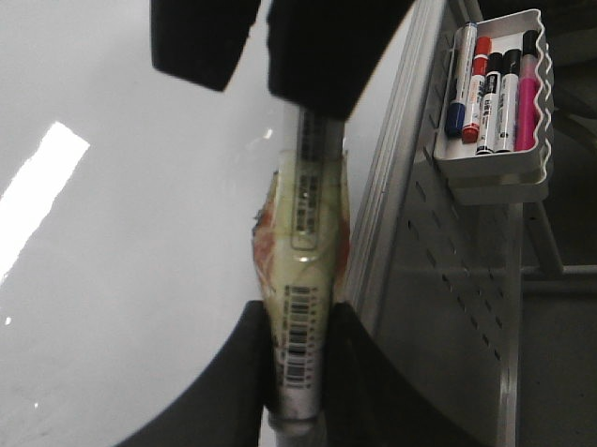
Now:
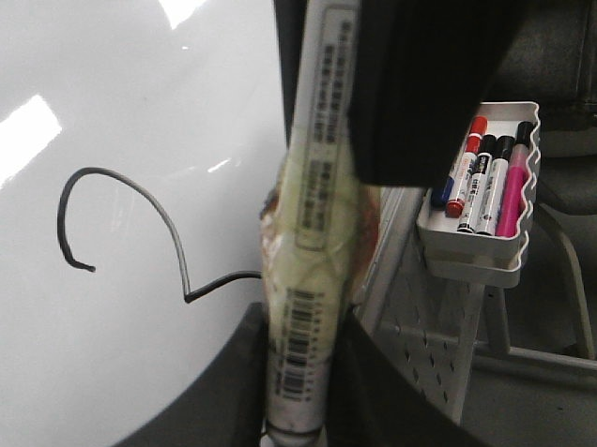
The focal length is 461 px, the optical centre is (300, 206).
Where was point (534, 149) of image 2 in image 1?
[542, 56]
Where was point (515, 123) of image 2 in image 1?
[520, 34]
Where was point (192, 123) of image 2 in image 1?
[183, 95]
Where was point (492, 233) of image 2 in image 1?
[511, 149]
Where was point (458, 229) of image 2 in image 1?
[477, 152]
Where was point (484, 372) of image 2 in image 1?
[540, 296]
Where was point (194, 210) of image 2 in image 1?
[200, 174]
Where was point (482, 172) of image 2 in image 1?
[493, 92]
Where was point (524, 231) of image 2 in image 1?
[544, 141]
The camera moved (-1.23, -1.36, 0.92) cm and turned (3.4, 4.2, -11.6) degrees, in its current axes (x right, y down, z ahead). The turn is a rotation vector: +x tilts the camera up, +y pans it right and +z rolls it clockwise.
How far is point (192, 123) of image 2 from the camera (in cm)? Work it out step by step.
In image 1: (183, 95)
Lens distortion: small
Without the rotation = (183, 95) rotated by (-3.4, -4.2, 11.6) degrees = (171, 97)
Shift in y = 97 − 123 = -26 px
Pixels from centre = 97 − 206 = -109 px
Depth = (focal length × move down − pixels from centre × move ahead) / shift = (461 × (-1.36) − (-109) × 0.92) / (-26) = (-626.96 − (-100.28)) / (-26) = -526.68 / (-26) = 20.3 cm
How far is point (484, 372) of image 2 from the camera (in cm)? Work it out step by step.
In image 1: (540, 296)
Lens distortion: small
Without the rotation = (540, 296) rotated by (-3.4, -4.2, 11.6) degrees = (477, 364)
Shift in y = 364 − 372 = -8 px, too small to triangulate
Depth ≈ 106.0 cm
